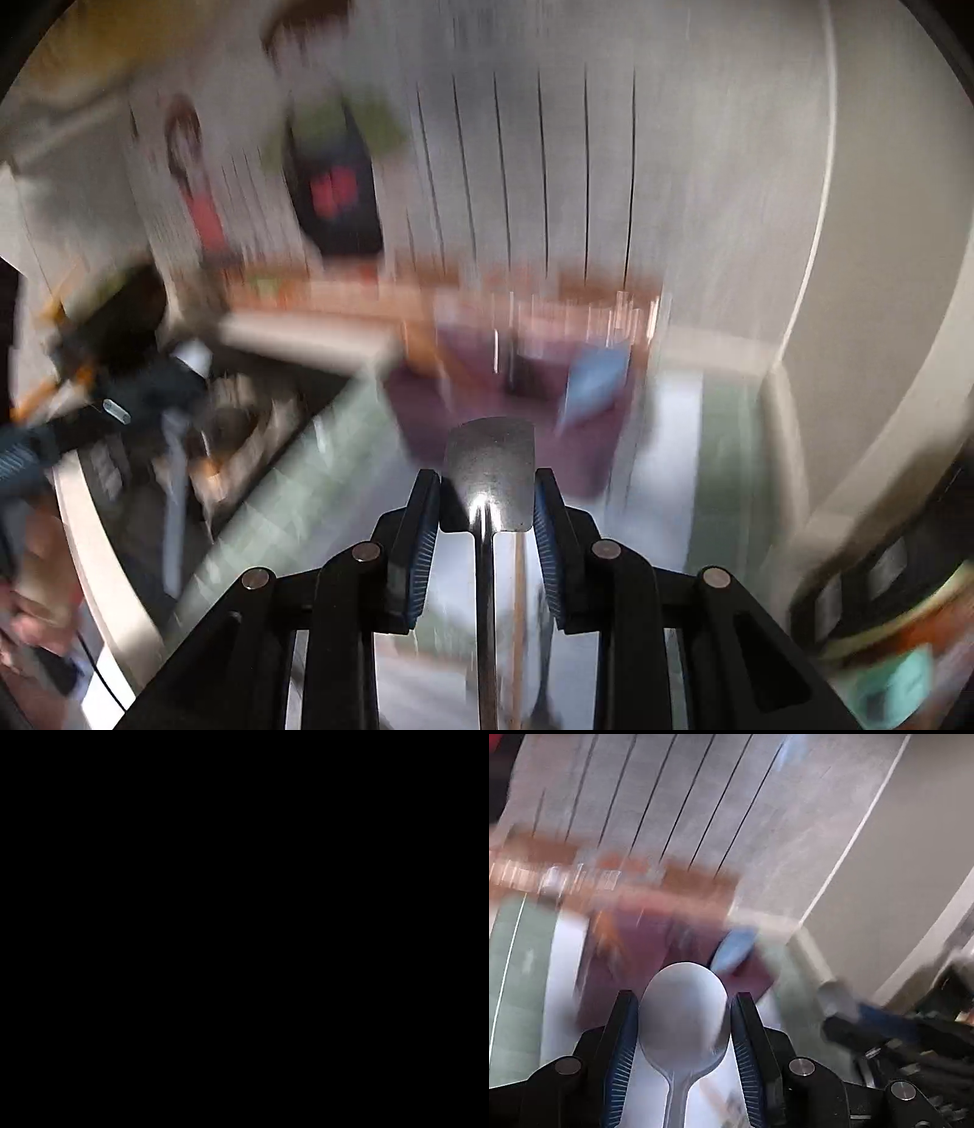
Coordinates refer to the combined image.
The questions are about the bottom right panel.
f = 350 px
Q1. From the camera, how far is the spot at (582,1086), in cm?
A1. 7.2 centimeters

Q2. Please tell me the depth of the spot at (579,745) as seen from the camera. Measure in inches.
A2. 11.8 inches

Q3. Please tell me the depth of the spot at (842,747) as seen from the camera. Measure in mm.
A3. 394 millimeters

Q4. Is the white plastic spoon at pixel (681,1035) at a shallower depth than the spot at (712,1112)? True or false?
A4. True

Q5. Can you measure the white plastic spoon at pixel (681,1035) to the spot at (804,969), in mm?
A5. 452 millimeters

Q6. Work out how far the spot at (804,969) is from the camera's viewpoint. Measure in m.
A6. 0.545 meters

